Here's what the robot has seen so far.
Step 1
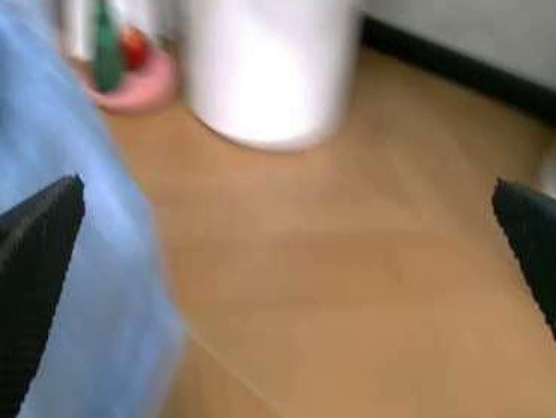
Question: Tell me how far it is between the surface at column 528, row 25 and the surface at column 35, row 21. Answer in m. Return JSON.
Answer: {"estimate_m": 1.092}

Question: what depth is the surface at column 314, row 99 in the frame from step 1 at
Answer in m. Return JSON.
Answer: {"estimate_m": 0.976}

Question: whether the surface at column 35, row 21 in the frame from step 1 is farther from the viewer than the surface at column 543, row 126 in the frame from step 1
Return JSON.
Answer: {"estimate": false}

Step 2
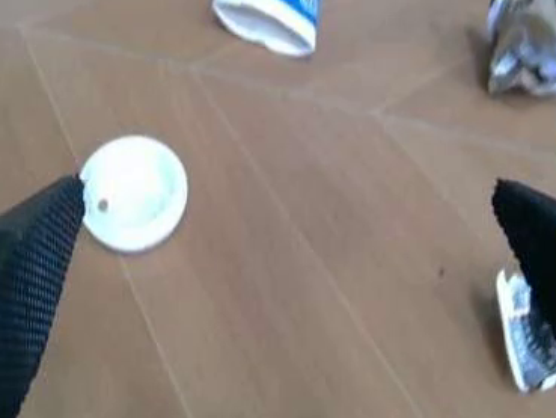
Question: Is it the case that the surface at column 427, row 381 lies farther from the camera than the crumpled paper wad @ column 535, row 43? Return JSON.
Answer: {"estimate": false}

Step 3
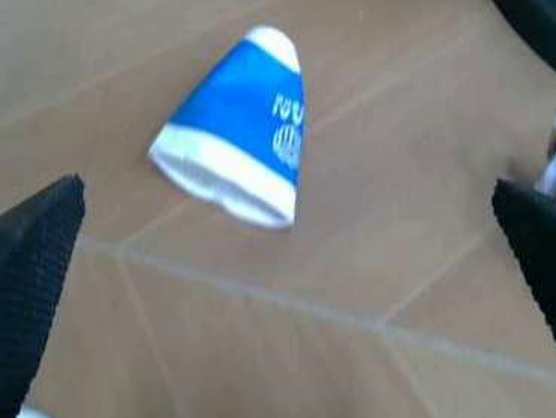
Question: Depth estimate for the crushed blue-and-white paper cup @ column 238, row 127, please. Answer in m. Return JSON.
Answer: {"estimate_m": 0.404}

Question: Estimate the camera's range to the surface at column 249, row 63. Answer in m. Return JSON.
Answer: {"estimate_m": 0.429}

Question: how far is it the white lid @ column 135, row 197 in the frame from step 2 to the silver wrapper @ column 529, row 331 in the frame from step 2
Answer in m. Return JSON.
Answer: {"estimate_m": 0.331}

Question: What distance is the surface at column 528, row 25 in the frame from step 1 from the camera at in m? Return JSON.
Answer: {"estimate_m": 1.102}

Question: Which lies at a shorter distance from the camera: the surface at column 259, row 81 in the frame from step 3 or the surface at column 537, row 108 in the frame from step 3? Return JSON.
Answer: {"estimate": "surface at column 259, row 81 in the frame from step 3"}

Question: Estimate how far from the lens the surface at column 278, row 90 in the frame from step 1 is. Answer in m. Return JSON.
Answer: {"estimate_m": 0.930}

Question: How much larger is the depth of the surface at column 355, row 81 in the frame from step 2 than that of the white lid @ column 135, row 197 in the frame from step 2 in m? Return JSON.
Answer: {"estimate_m": 0.122}

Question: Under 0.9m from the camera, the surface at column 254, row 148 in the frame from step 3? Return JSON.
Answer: {"estimate": true}

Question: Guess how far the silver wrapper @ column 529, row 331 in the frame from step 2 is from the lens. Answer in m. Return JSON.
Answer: {"estimate_m": 0.394}

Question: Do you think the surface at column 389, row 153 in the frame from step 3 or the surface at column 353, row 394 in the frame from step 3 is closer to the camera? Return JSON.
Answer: {"estimate": "surface at column 353, row 394 in the frame from step 3"}

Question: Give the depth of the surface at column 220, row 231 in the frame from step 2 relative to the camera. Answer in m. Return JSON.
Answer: {"estimate_m": 0.433}

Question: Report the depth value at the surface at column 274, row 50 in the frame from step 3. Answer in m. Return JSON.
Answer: {"estimate_m": 0.443}

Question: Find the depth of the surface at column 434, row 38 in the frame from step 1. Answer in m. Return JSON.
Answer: {"estimate_m": 1.227}

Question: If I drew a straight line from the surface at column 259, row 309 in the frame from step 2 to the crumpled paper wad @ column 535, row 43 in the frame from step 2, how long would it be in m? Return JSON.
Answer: {"estimate_m": 0.349}

